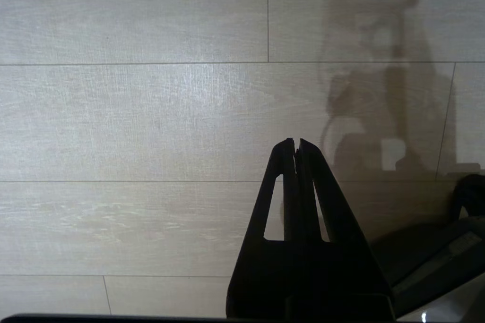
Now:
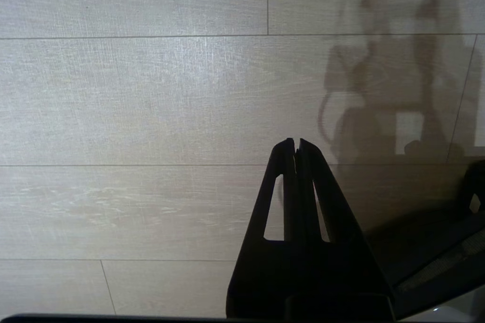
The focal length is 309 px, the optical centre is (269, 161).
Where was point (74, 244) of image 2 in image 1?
[79, 259]
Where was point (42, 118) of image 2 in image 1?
[59, 136]
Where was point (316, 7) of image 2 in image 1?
[311, 38]
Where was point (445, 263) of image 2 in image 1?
[434, 266]
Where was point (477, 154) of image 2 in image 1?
[463, 170]
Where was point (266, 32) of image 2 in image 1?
[267, 60]
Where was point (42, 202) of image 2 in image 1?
[51, 217]
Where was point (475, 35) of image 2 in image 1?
[454, 63]
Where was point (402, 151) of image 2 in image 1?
[393, 168]
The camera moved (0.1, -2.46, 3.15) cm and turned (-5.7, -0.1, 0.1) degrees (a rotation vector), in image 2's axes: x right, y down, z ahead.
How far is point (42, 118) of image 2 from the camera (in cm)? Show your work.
Match in image 1: (59, 136)
Lens distortion: small
Corrected for the turn = (59, 136) rotated by (5.7, 0.1, -0.1) degrees = (57, 105)
Disparity in x = 57 − 42 = 15 px
Pixels from centre = 57 − 269 = -212 px
Depth = (focal length × move right − pixels from centre × move ahead) / disparity = (309 × 0.1 − (-212) × 3.15) / 15 = (30.9 − (-667.8)) / 15 = 698.7 / 15 = 46.6 cm
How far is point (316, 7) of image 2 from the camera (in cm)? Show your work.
Match in image 1: (311, 38)
Lens distortion: small
Corrected for the turn = (311, 38) rotated by (5.7, 0.1, -0.1) degrees = (313, 1)
Disparity in y = 1 − 7 = -6 px, too small to triangulate
Estimated depth ≈ 40.8 cm
